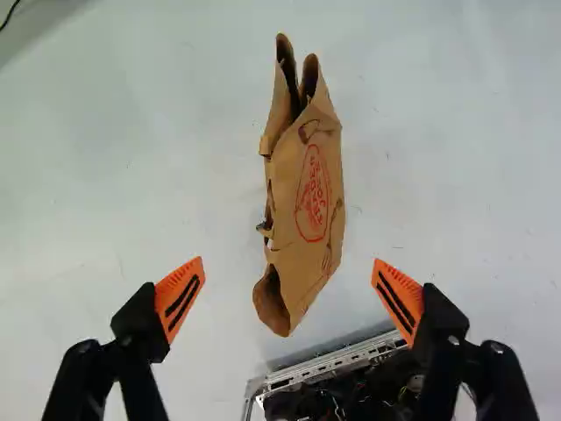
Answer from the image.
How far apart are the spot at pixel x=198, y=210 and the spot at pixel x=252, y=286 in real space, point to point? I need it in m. About 0.278 m
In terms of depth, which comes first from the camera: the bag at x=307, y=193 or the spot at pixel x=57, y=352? The bag at x=307, y=193
